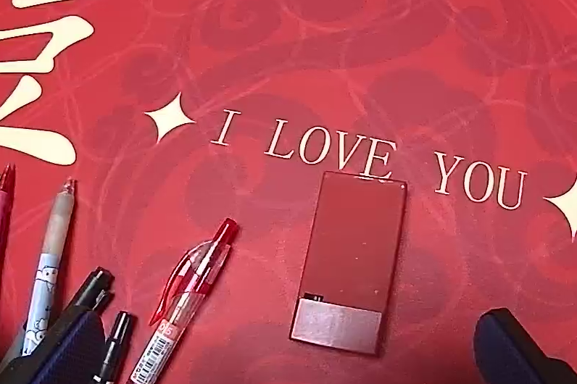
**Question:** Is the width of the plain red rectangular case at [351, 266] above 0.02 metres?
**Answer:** Yep.

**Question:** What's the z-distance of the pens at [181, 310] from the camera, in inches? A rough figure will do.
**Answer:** Its depth is about 7 inches.

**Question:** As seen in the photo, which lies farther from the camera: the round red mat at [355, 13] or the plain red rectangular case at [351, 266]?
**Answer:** The round red mat is the more distant one.

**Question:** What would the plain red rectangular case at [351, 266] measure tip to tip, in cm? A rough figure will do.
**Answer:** Somewhere around 7 centimetres.

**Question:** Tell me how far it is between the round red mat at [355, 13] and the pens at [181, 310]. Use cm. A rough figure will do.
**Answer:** About 17 centimetres.

